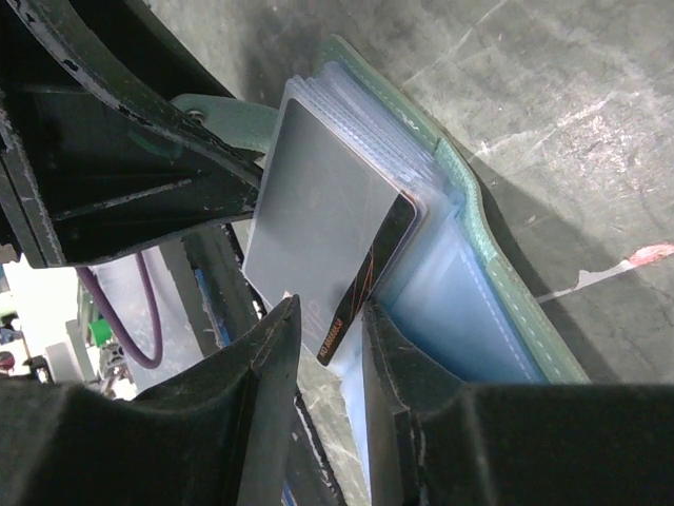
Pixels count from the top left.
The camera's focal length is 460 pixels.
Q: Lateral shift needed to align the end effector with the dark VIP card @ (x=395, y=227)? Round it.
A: 2 cm to the right
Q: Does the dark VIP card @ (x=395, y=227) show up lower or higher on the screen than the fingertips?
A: higher
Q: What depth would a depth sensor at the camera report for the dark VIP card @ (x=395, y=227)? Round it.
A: 12 cm
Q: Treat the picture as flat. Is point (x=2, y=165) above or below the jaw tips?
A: above
